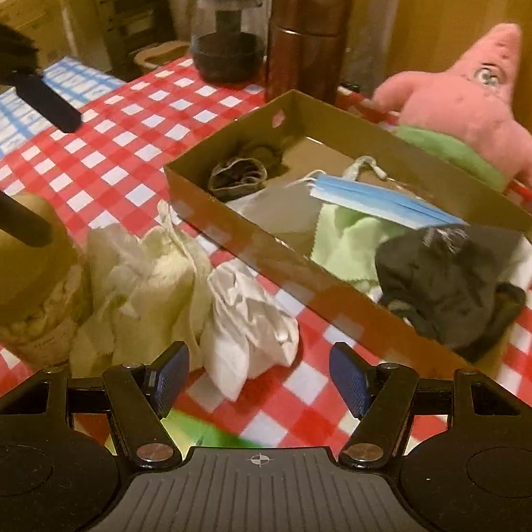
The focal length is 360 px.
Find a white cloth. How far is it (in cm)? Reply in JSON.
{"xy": [248, 335], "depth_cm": 24.3}
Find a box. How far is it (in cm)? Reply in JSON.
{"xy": [314, 134], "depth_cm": 44.2}
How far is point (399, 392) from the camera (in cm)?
8.3
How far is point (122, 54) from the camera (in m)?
1.794
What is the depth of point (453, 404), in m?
0.073
